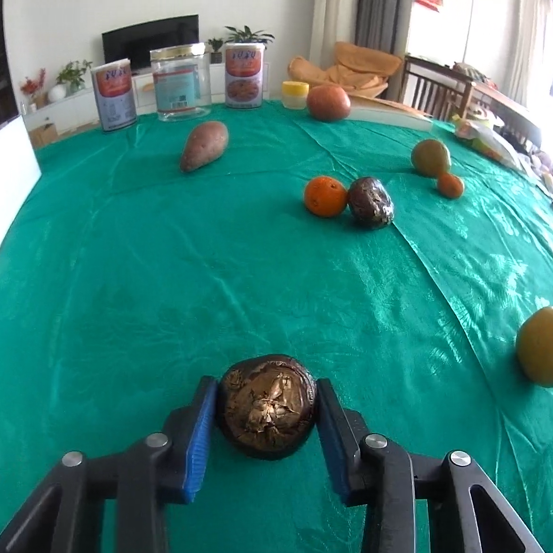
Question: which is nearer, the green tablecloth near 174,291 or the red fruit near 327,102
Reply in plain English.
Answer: The closer one is the green tablecloth.

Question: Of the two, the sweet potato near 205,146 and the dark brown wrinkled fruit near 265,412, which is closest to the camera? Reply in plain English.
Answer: The dark brown wrinkled fruit is closest.

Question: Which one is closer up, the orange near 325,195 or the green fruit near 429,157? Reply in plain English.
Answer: That's the orange.

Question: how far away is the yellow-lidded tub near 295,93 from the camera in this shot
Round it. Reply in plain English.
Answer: Its depth is about 38 centimeters.

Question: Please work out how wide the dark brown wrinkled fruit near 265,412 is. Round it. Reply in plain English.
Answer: Around 4 centimeters across.

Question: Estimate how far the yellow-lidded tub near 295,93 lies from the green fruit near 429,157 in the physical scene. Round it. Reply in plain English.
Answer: Best guess: 26 centimeters.

